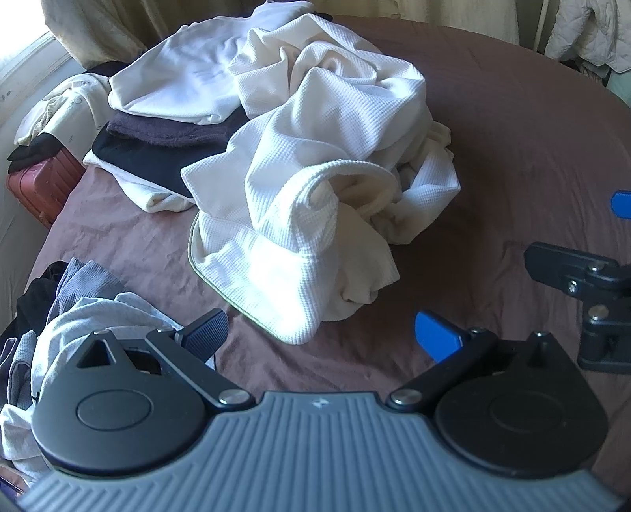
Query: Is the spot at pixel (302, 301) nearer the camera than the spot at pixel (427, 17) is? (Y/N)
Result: Y
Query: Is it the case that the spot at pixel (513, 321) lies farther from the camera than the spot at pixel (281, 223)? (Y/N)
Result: Y
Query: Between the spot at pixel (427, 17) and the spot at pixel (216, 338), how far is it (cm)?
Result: 106 centimetres
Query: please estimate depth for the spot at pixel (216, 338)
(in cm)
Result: 12 centimetres
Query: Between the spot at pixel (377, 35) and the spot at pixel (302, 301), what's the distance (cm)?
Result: 64 centimetres
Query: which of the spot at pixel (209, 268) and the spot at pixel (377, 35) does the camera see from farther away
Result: The spot at pixel (377, 35)
